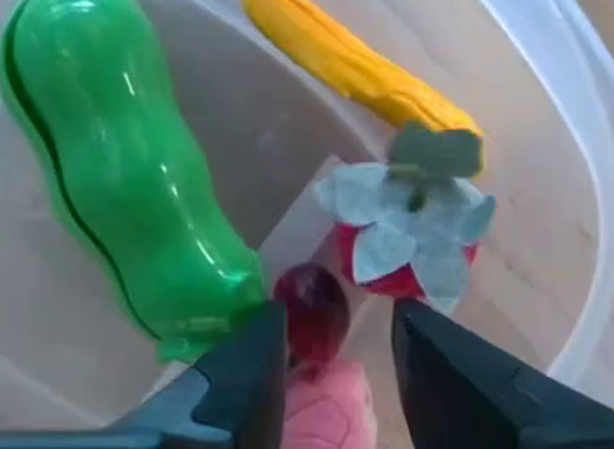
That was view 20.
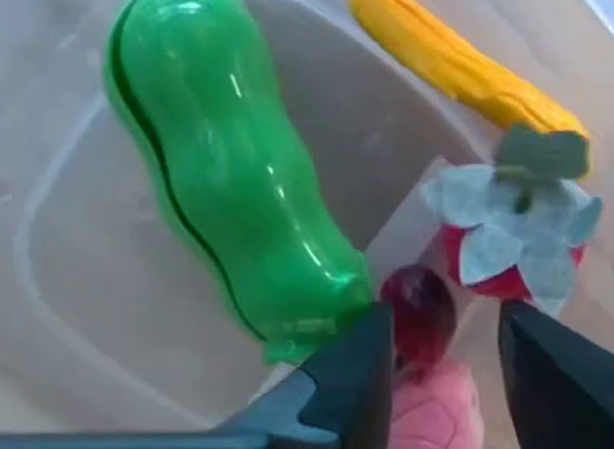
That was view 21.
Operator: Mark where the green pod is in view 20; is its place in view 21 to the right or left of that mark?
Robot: Right
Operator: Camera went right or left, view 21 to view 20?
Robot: Right
